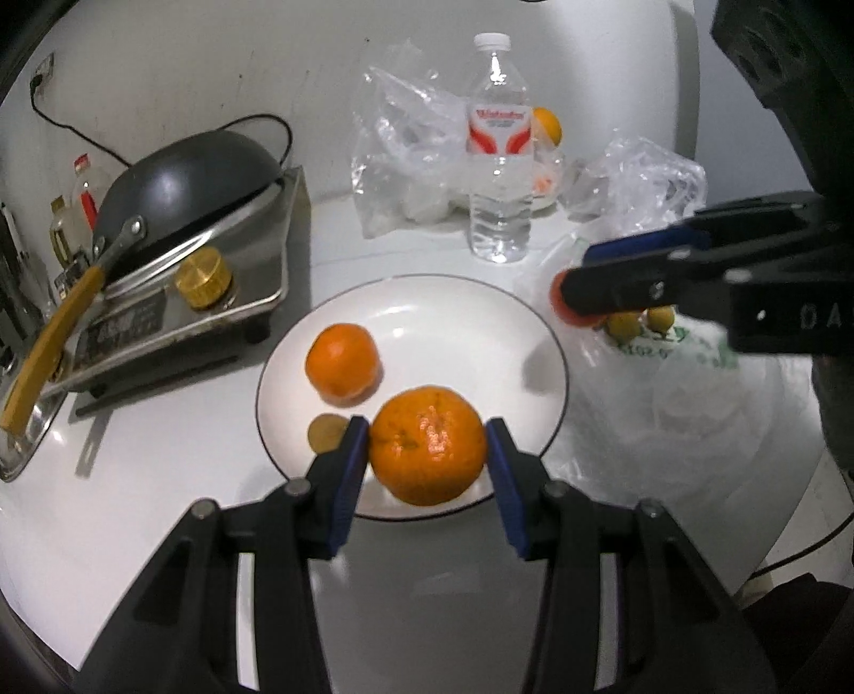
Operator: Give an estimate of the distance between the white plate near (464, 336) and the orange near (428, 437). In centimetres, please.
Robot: 13.0
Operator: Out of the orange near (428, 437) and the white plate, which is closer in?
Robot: orange
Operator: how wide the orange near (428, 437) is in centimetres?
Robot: 4.1
